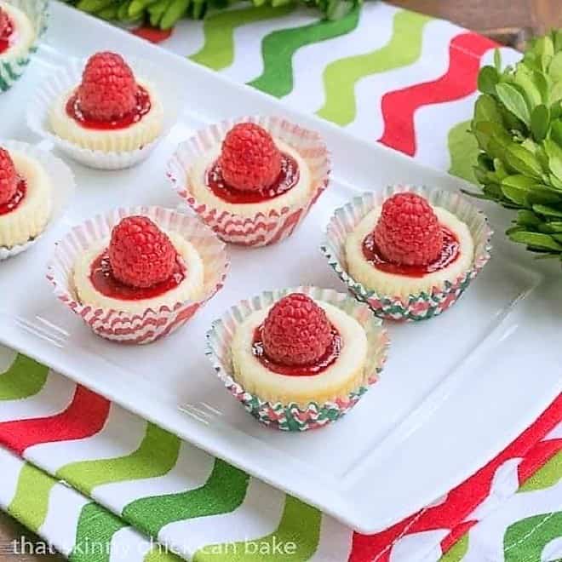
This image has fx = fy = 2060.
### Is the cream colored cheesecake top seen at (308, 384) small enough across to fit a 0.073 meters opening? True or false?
true

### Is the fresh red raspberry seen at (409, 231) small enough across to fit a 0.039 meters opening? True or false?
true

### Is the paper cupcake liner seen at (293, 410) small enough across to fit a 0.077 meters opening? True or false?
true

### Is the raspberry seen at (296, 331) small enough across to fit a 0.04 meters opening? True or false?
true

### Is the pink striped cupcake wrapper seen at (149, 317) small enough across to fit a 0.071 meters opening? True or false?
true

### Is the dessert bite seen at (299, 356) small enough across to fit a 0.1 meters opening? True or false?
true

